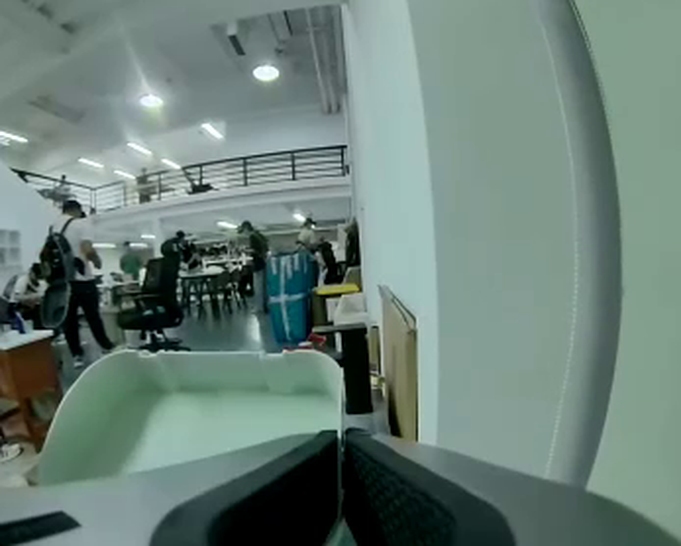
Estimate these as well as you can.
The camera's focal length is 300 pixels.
Could you figure out which of the spot at (507, 144) and the spot at (161, 328) is farther away?
=> The spot at (161, 328) is deeper.
Camera distance of the spot at (501, 495)?
=> 6.3 centimetres, roughly.
Tell me the distance from the viewpoint to the spot at (528, 266).
=> 27.1 centimetres from the camera.
In this photo, does the spot at (362, 352) lie less than 30 centimetres from the point the shot was taken from? Answer yes or no.
=> No
